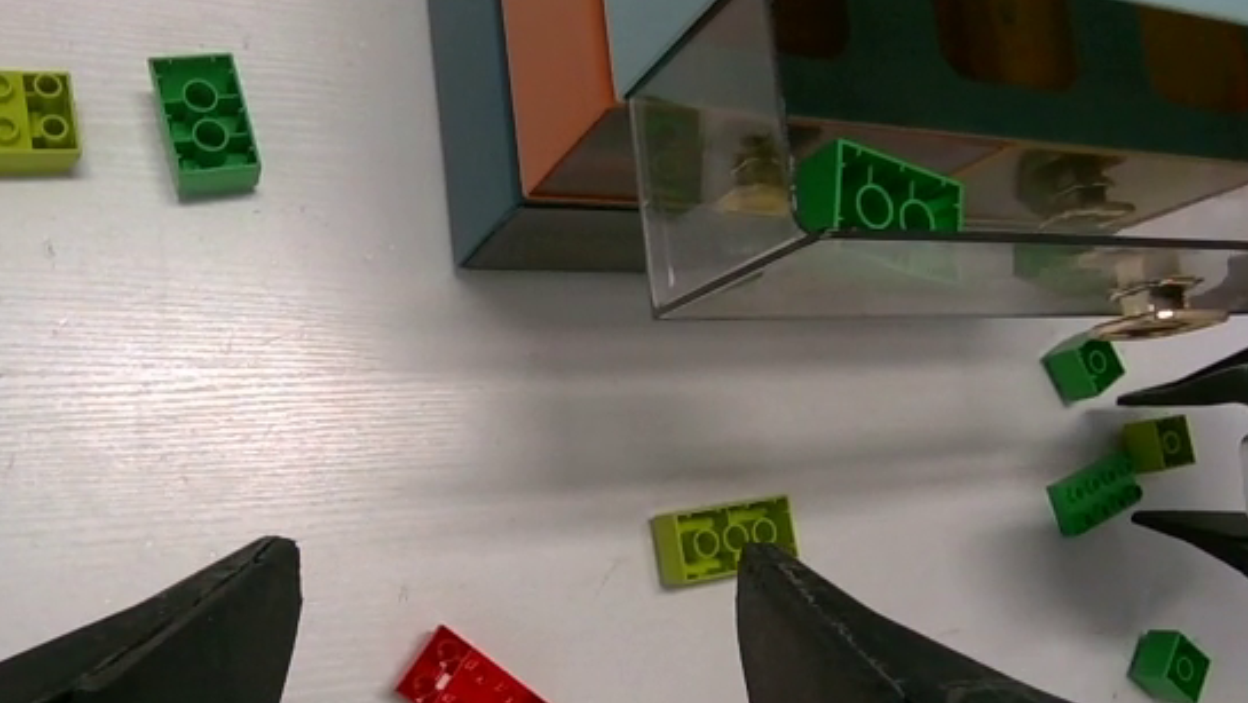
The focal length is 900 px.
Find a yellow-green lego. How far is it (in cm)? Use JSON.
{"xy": [697, 543], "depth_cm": 41.9}
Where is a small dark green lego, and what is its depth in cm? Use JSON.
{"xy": [1171, 667], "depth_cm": 51.4}
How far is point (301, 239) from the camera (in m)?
0.38
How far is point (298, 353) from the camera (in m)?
0.37
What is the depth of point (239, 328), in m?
0.36
